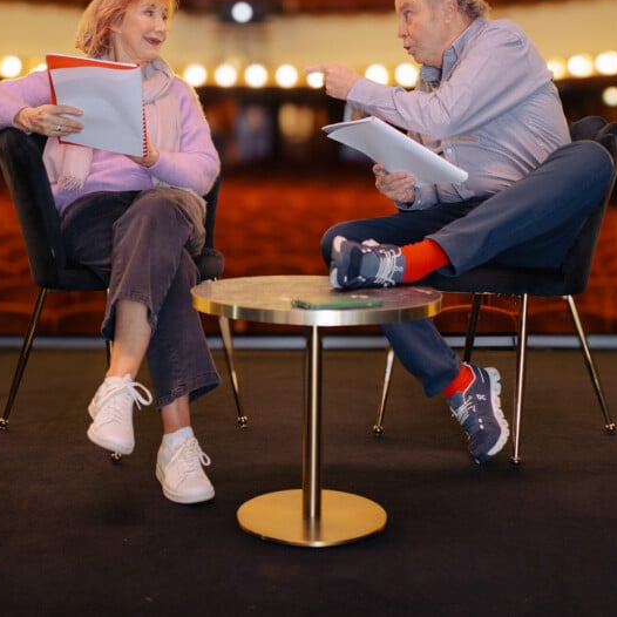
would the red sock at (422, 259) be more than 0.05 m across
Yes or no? Yes
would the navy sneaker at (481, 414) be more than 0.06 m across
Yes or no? Yes
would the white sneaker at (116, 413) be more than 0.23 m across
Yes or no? No
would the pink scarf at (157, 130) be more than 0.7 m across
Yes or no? No
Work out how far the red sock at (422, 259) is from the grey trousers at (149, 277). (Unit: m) Approximately 0.69 m
